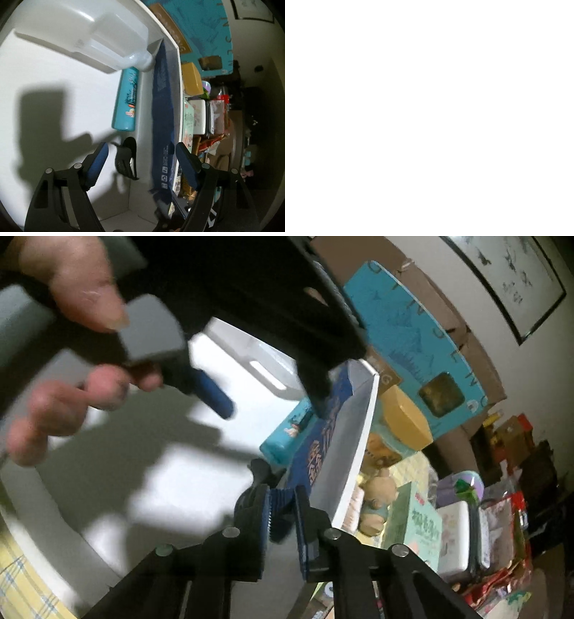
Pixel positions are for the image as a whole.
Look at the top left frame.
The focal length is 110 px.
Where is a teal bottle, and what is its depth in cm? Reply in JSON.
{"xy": [127, 100], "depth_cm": 18.5}
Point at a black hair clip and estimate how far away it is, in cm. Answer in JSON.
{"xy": [127, 158], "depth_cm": 18.2}
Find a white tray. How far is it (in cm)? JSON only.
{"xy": [53, 71], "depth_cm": 10.8}
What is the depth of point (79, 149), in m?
0.138
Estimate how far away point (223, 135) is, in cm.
41.5
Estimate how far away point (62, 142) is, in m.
0.119
